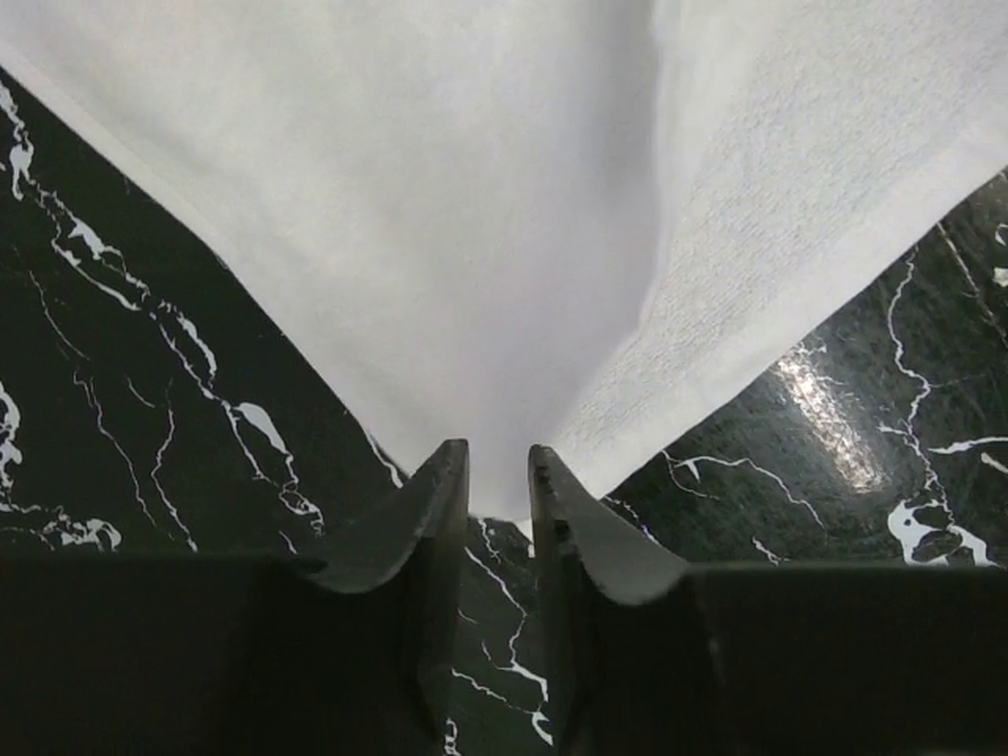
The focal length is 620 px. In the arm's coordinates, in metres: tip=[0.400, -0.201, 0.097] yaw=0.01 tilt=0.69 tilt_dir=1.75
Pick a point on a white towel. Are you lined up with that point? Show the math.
White towel: pixel (529, 221)
Spot straight below the gripper: (531, 393)
Gap right in the picture ≈ -0.001 m
Gap up in the picture ≈ 0.063 m
Picture right, in the arm's axes = (cos(yaw), sin(yaw)) = (cos(0.01), sin(0.01)) = (1.000, 0.010)
Picture up, in the arm's axes = (-sin(yaw), cos(yaw)) = (-0.010, 1.000)
Move = gap right · picture right + gap up · picture up = -0.001 · (1.000, 0.010) + 0.063 · (-0.010, 1.000) = (-0.002, 0.063) m
Goal = tip + move = (0.400, -0.201) + (-0.002, 0.063) = (0.398, -0.138) m
Distance to move = √((-0.002)² + 0.063²) = 0.063 m
Lined up (within 0.02 m)? 0.063 ≥ 0.02, so no
